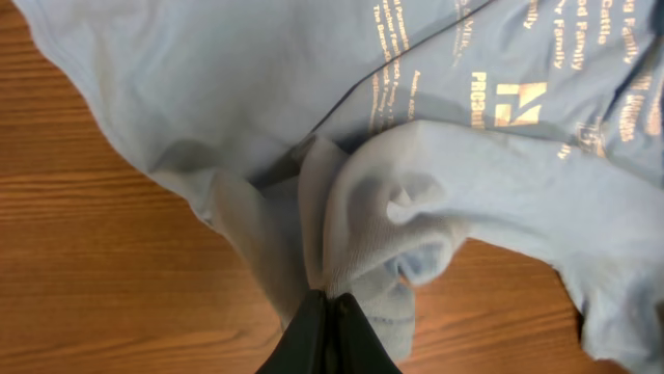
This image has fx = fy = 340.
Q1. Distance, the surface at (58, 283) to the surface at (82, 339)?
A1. 6.0 centimetres

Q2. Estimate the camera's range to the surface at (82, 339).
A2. 31.4 centimetres

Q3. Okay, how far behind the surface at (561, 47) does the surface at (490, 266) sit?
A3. 5.2 centimetres

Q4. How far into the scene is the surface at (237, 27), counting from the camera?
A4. 25.6 centimetres

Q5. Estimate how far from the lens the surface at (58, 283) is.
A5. 29.7 centimetres

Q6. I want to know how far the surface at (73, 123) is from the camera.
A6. 26.3 centimetres

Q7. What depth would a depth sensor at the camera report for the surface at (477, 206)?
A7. 30.1 centimetres

